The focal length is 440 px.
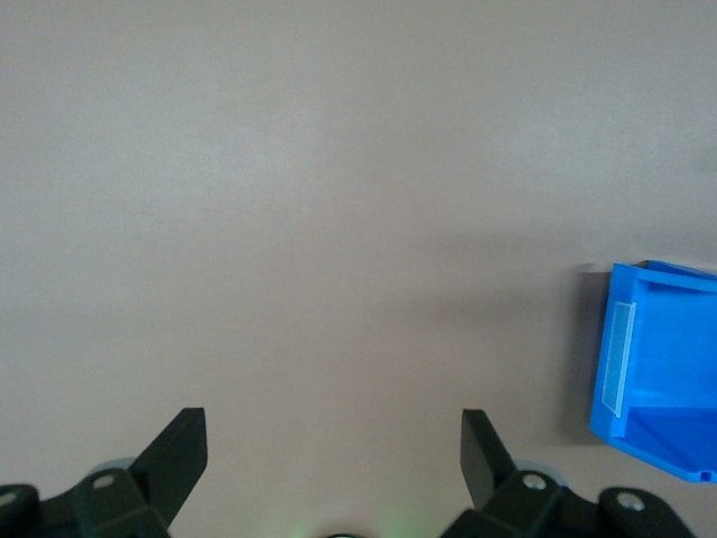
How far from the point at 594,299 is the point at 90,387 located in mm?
708

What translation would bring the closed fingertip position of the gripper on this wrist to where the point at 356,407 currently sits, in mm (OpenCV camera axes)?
(3, 126, 447)

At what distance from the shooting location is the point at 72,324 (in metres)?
0.597

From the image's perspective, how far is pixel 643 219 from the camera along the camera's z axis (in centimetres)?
55.3

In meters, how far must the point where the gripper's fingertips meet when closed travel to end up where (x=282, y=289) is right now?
0.432

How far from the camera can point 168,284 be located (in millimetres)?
585

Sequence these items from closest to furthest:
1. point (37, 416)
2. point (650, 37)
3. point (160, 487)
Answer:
point (160, 487), point (650, 37), point (37, 416)

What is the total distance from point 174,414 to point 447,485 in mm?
408

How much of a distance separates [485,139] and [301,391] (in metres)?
0.416

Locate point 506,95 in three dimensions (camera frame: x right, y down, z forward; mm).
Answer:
(179, -220, 533)

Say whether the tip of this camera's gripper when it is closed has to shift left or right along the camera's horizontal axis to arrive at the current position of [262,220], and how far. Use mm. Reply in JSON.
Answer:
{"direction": "left", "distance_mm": 119}

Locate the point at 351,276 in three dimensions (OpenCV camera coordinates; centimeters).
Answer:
(-1.4, 0.3, 57.8)

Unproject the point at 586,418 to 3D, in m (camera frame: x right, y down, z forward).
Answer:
(0.315, 0.203, 0.603)

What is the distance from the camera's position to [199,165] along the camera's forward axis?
0.557 m

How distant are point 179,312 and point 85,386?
0.596ft

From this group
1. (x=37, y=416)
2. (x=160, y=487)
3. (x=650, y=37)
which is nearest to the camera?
(x=160, y=487)

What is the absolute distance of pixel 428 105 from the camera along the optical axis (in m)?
0.538

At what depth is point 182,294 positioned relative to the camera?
1.927 feet

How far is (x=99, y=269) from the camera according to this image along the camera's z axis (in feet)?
1.913

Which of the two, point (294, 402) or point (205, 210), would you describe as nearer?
point (205, 210)

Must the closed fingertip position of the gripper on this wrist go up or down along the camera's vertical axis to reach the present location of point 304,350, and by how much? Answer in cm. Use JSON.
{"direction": "down", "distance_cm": 4.3}

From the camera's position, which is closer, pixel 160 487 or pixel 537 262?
pixel 160 487

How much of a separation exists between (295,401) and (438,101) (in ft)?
1.455

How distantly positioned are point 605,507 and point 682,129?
0.602 meters

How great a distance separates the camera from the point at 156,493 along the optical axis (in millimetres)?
117

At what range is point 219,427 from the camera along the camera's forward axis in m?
0.621
